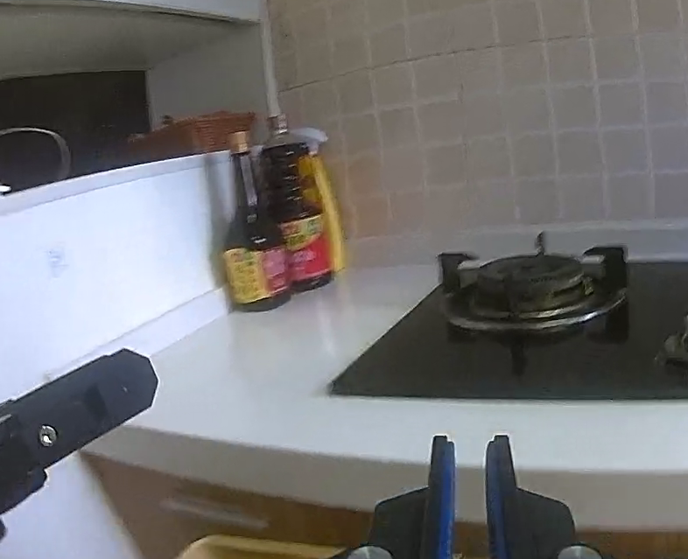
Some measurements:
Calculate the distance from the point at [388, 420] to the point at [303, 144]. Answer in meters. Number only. 0.572
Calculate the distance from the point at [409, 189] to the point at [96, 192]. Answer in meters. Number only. 0.514
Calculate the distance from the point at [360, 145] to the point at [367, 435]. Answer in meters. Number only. 0.648
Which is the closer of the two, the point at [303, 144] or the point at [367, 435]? point at [367, 435]
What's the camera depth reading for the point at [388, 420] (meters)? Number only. 0.406
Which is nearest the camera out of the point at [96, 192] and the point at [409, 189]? point at [96, 192]
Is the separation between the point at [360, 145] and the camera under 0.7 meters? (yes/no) No
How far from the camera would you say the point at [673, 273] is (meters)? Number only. 0.601
